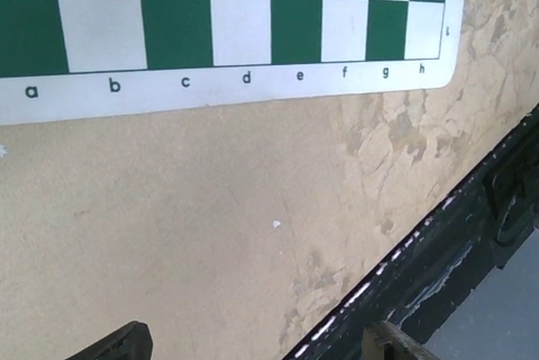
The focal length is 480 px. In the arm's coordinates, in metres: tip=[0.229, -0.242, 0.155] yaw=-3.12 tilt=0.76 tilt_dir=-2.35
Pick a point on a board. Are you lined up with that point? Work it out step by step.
Board: pixel (47, 48)
Going straight down, the gripper lands at: (121, 223)
Gap right in the image ~ -0.026 m
Gap up in the image ~ 0.087 m
Image right, in the arm's axes = (cos(yaw), sin(yaw)) = (cos(-3.12), sin(-3.12)) = (-1.000, -0.022)
Image up, in the arm's axes = (-sin(yaw), cos(yaw)) = (0.022, -1.000)
Move = gap right * image right + gap up * image up = -0.026 * (-1.000, -0.022) + 0.087 * (0.022, -1.000) = (0.028, -0.086) m
Target = tip + move = (0.229, -0.242) + (0.028, -0.086) = (0.257, -0.328) m
Length of the move = sqrt(0.028**2 + (-0.086)**2) = 0.090 m
Lined up (within 0.02 m)? 0.090 >= 0.02, so no
